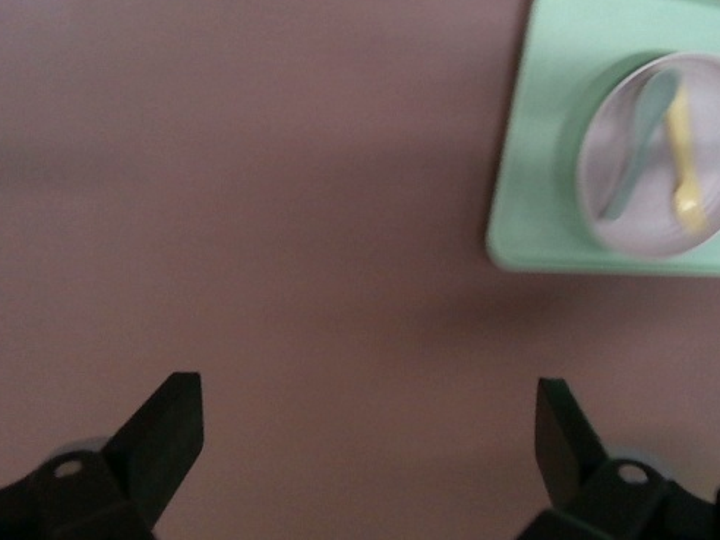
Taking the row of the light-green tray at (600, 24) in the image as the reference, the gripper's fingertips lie below it.
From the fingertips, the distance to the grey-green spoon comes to 43.2 centimeters.
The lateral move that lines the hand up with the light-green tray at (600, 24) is 17.7 centimeters to the right.
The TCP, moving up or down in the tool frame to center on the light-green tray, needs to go 18.0 centimeters up.
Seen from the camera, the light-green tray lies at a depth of 48.3 centimeters.
